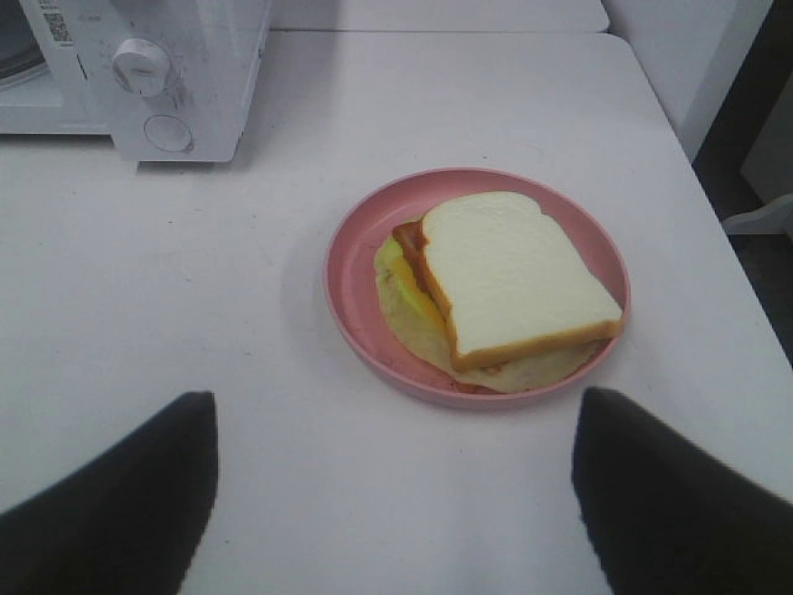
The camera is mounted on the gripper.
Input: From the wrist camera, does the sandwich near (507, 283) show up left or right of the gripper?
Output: right
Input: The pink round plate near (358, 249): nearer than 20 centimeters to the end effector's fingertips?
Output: nope
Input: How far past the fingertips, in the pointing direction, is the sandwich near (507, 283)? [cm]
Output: 26.3
